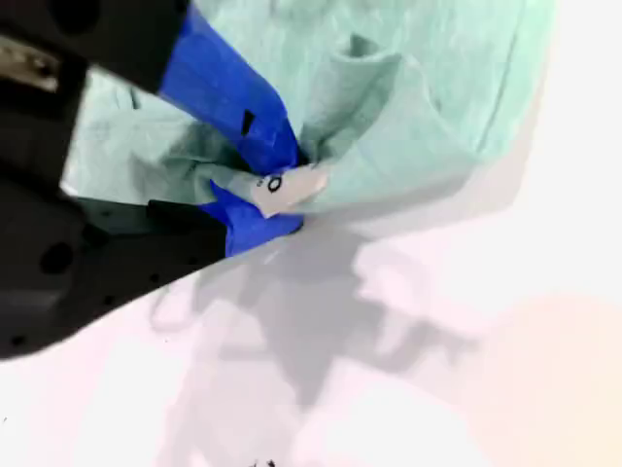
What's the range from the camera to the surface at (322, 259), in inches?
~6.0 in.
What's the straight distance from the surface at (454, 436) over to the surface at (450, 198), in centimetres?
~8.0 cm.
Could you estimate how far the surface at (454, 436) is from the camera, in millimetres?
~126 mm.
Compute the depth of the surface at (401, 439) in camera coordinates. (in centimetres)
~13.4 cm.
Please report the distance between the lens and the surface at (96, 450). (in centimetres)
~19.6 cm.
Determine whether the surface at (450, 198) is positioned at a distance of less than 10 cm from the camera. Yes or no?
No.
